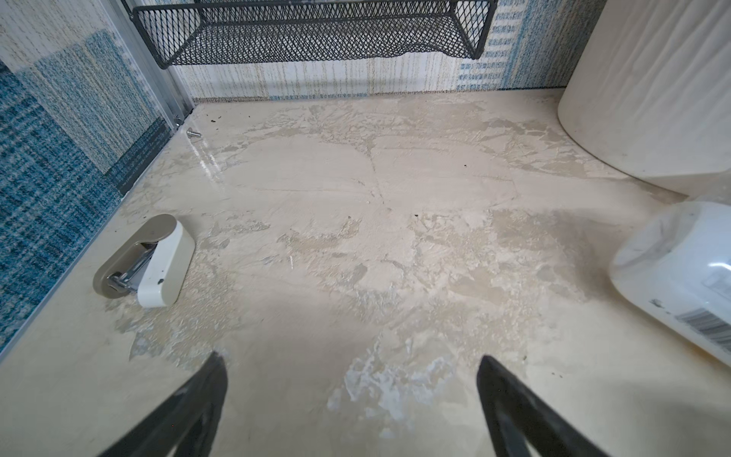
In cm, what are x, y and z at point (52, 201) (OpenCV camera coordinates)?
(-30.1, -1.8, 25.7)

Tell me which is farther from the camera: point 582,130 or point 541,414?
point 582,130

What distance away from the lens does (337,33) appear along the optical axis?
323 millimetres

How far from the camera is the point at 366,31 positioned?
1.066 ft

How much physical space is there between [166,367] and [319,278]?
0.356 feet

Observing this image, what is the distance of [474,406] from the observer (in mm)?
143

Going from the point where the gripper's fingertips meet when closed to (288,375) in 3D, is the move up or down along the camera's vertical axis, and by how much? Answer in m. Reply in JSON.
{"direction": "down", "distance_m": 0.038}

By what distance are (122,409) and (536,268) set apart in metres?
0.286

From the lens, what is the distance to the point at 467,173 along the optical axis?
26.1 cm

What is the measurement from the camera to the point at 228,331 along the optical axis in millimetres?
174

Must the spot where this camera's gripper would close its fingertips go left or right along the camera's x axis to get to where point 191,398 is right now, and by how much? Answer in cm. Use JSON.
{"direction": "left", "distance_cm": 4.3}

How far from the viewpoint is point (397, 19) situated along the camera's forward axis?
0.321 meters

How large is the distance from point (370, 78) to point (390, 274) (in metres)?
0.291

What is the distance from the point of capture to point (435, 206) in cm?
23.6

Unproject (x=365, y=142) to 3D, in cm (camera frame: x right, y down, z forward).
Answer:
(1.7, -8.7, 30.4)

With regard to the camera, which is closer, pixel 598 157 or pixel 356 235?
pixel 356 235

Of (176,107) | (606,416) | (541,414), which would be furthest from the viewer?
(176,107)

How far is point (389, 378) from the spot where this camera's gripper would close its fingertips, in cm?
7.4

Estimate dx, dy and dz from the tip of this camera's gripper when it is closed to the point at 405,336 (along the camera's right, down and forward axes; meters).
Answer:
(0.036, 0.020, 0.073)

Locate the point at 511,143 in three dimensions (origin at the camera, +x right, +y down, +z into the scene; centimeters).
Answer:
(18.1, -8.2, 28.9)

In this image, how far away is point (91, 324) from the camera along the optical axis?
18.1 centimetres

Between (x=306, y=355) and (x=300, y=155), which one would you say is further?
(x=300, y=155)

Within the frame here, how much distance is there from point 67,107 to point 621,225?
1.786 feet

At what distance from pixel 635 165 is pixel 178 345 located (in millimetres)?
410

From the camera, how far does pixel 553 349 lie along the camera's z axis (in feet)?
0.520

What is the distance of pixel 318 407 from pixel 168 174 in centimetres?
27.2

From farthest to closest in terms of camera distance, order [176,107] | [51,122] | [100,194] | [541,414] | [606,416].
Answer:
[176,107] > [100,194] > [51,122] > [606,416] > [541,414]
